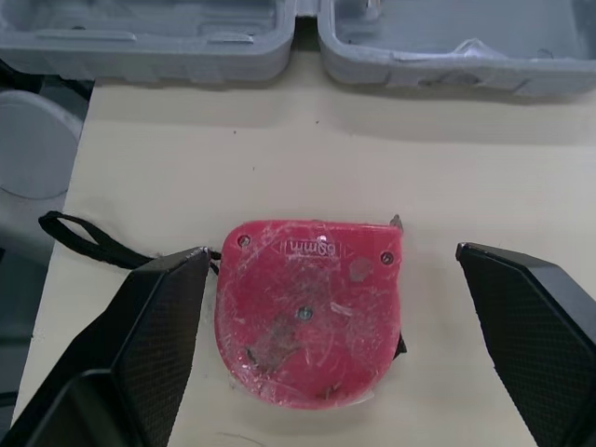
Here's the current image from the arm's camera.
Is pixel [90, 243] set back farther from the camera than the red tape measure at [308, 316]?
yes
